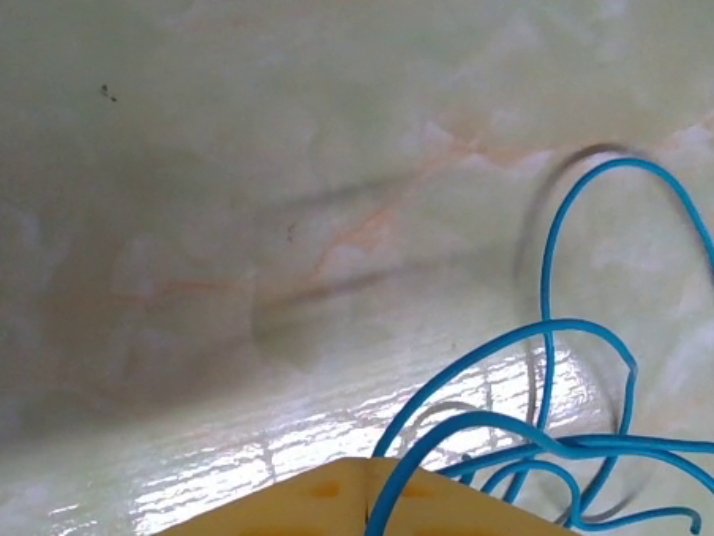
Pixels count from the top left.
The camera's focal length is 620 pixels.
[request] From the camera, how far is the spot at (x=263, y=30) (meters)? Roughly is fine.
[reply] It's roughly 0.12 m from the lens.
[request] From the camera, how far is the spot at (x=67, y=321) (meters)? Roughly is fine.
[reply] It's roughly 0.12 m from the lens.
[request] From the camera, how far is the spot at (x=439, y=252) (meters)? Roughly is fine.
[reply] It's roughly 0.13 m from the lens.
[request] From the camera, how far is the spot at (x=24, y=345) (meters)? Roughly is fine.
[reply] It's roughly 0.12 m from the lens.
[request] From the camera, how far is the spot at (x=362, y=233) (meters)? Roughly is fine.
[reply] It's roughly 0.13 m from the lens.
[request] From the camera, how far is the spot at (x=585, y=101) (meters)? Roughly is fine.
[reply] It's roughly 0.14 m from the lens.
